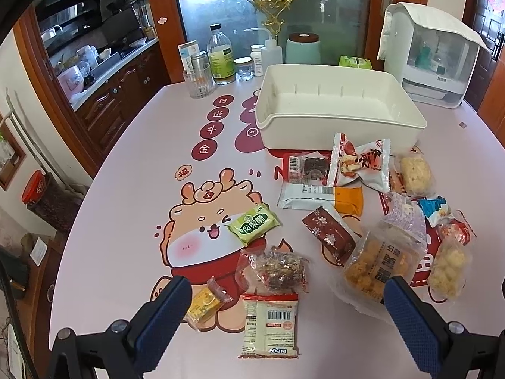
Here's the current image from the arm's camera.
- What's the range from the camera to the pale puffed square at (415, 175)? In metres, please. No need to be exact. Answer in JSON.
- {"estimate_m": 0.35}
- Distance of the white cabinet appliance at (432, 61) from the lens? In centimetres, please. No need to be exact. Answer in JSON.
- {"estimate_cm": 43}
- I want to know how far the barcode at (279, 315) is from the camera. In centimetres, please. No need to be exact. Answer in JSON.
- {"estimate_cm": 25}
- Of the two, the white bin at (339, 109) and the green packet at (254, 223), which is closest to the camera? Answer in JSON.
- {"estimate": "green packet"}
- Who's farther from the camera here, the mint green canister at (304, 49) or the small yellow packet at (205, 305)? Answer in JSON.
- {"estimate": "mint green canister"}
